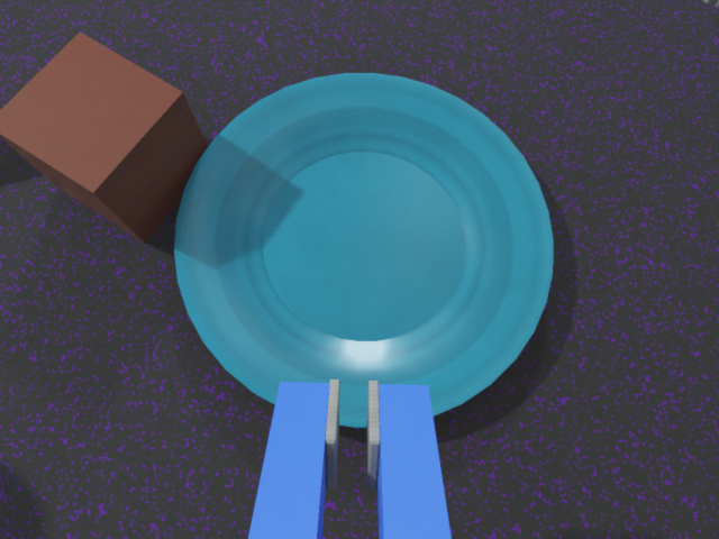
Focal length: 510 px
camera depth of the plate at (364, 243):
256 millimetres.
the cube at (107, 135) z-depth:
210 millimetres.
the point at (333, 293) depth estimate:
248 millimetres.
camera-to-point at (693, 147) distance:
285 millimetres.
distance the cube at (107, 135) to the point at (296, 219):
92 millimetres.
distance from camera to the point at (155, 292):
249 millimetres.
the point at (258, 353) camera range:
228 millimetres.
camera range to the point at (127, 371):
237 millimetres.
